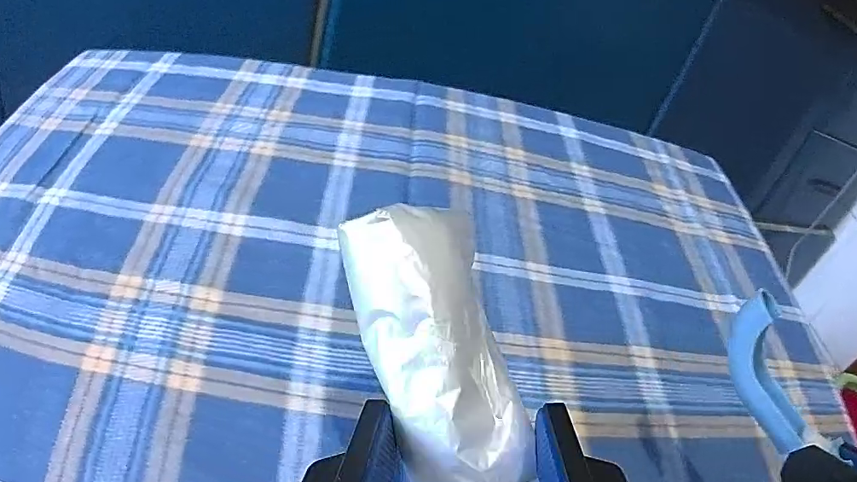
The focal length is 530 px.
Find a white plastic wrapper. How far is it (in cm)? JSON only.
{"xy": [465, 433], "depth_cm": 11.3}
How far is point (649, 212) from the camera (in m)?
0.336
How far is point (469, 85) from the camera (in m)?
0.577
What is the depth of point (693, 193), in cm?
37.4
